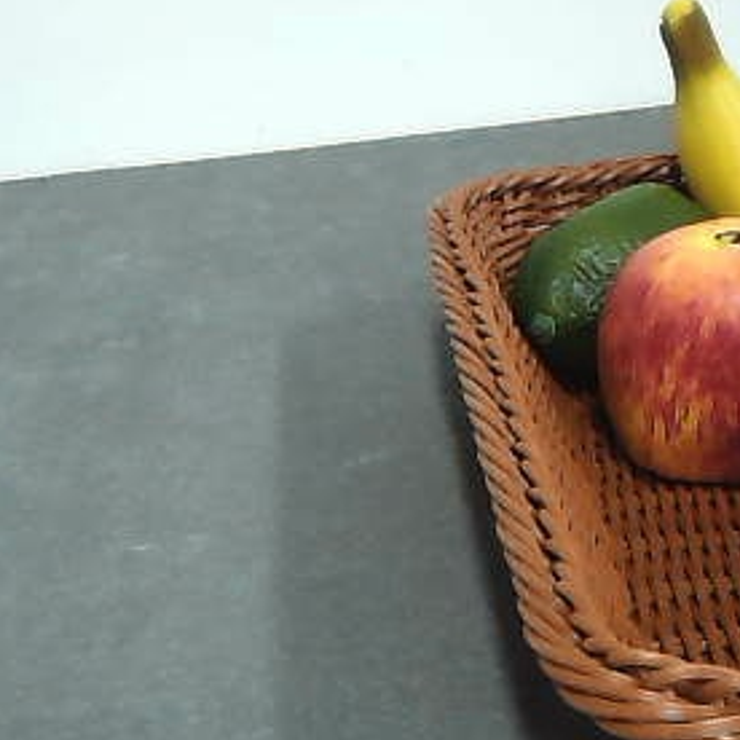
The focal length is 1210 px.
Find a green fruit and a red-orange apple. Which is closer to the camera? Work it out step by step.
Green fruit: at (569, 266), depth ≈ 38.2 cm
Red-orange apple: at (730, 323), depth ≈ 31.4 cm
Compare the depths: 31.4 < 38.2
Answer: red-orange apple
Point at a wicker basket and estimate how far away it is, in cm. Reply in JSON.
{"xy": [666, 615], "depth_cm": 30.7}
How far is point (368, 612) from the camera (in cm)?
33.8
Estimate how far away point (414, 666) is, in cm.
31.8
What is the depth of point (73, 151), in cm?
70.2
